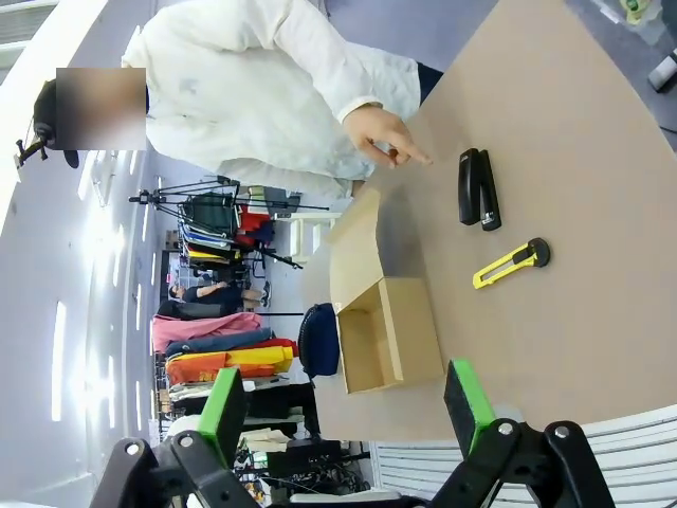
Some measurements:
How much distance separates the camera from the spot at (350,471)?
Around 3.016 meters.

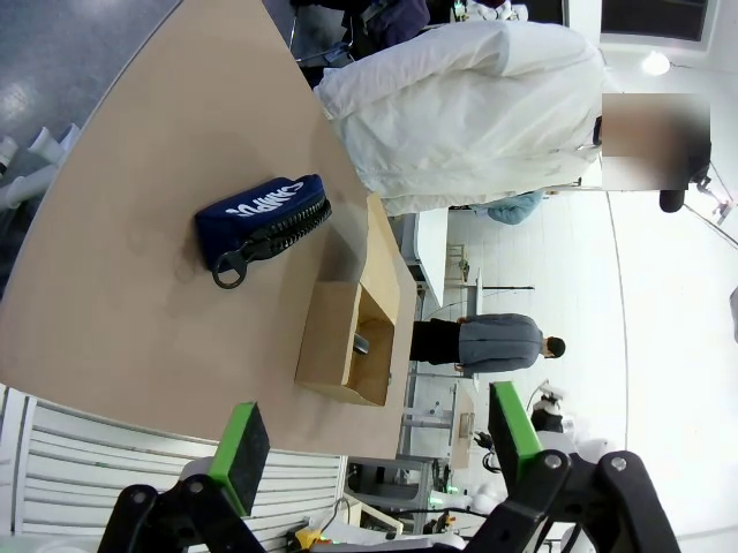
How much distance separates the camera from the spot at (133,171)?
Around 0.358 meters.

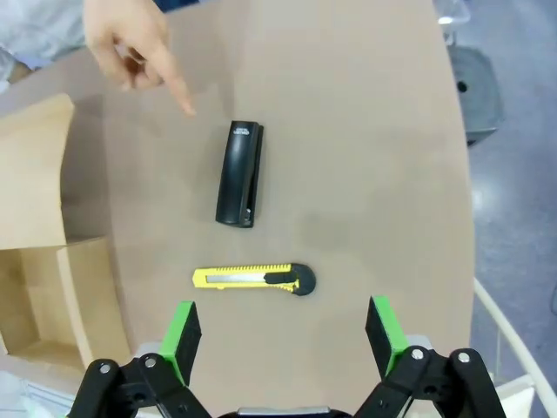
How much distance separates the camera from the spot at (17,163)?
Around 0.323 meters.

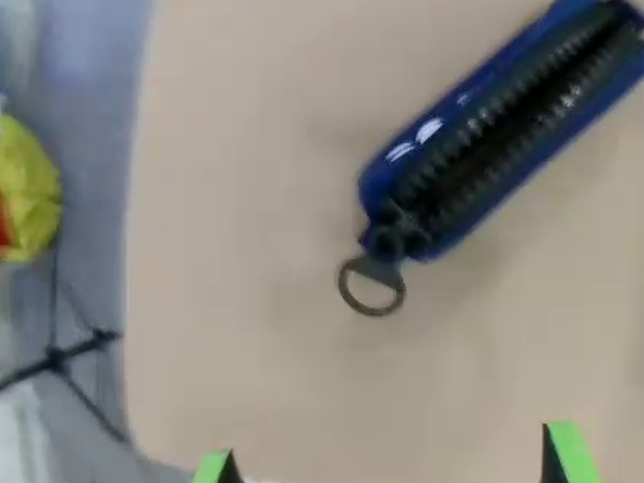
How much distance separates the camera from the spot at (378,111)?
Around 0.377 meters.

